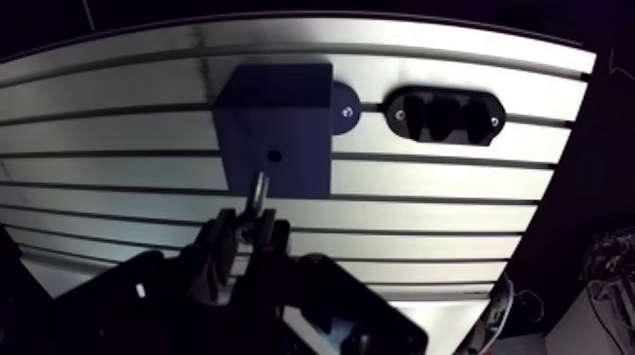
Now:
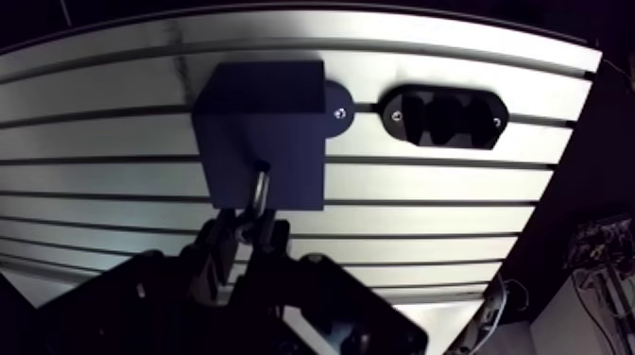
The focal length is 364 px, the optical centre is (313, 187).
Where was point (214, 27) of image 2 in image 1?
[234, 33]
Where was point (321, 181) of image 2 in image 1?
[328, 175]
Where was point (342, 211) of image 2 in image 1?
[347, 205]
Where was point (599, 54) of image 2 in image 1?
[593, 56]
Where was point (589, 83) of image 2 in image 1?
[585, 84]
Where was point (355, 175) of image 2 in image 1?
[363, 171]
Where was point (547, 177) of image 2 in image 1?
[548, 176]
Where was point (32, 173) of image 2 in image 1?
[60, 165]
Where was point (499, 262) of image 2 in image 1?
[504, 262]
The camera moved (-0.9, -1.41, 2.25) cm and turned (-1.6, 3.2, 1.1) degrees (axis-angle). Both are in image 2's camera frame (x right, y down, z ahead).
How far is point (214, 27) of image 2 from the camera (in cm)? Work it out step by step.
In image 1: (234, 33)
Lens distortion: too large to triangulate
Estimated depth ≈ 22.0 cm
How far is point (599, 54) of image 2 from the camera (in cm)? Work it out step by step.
In image 1: (593, 56)
Lens distortion: too large to triangulate
Estimated depth ≈ 21.1 cm
